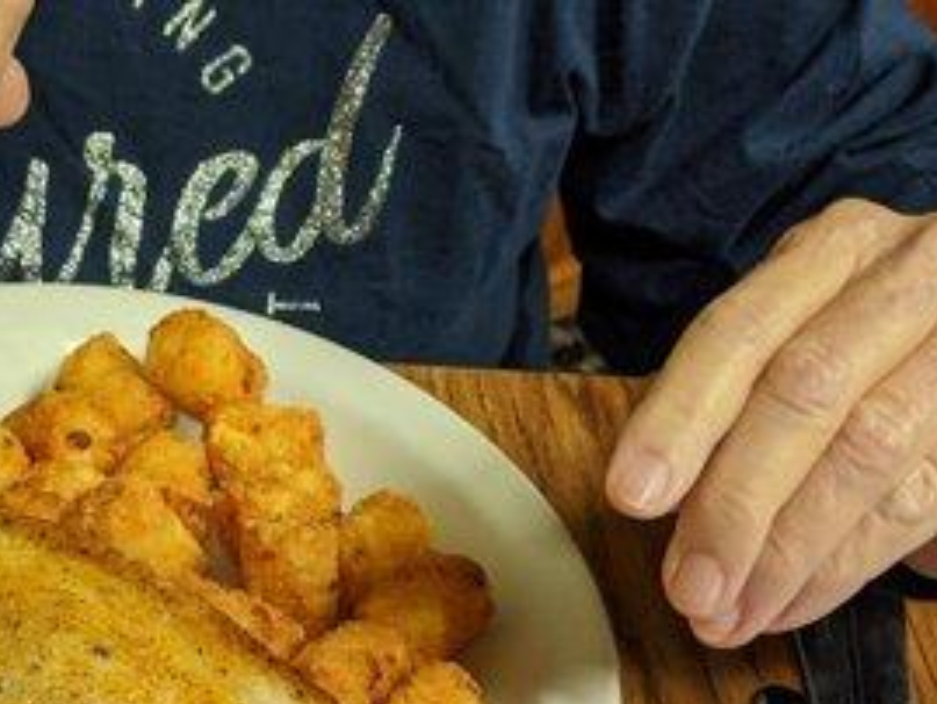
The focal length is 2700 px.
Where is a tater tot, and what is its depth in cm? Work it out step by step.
Pixel: (92, 409)
Edges: (22, 440), (151, 385)
Size in pixels = √((151 - 22)² + (440 - 385)²) = 140 px
True size ≈ 3.5 cm
Depth = focal length · true size / size in pixels = 2700 · 3.5 / 140 = 67.5 cm
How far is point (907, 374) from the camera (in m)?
0.57
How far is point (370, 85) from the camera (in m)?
0.75
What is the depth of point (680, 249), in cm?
79.6
